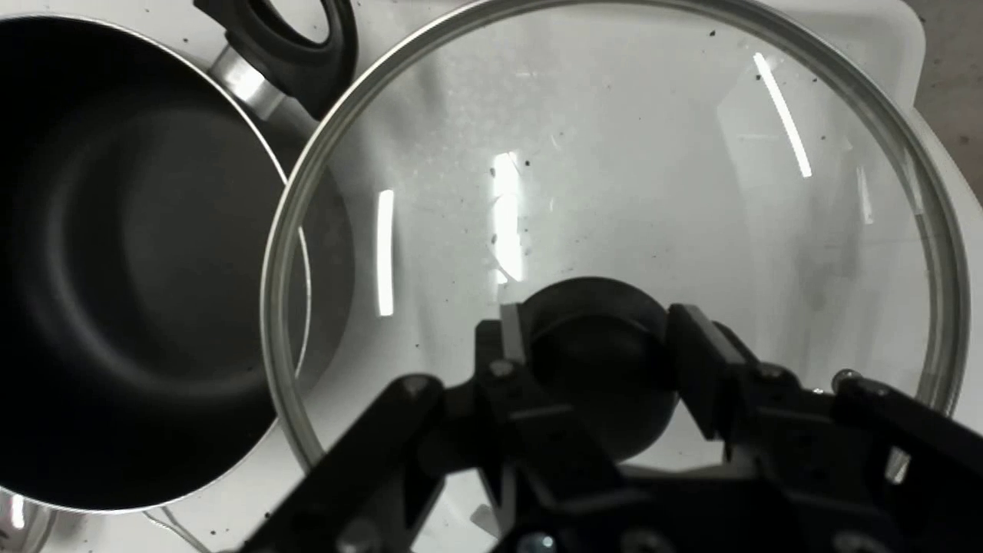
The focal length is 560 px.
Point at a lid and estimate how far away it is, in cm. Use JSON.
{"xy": [653, 144], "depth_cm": 33.6}
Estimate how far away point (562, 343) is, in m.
0.157
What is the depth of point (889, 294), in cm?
33.7
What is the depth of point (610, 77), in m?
0.332
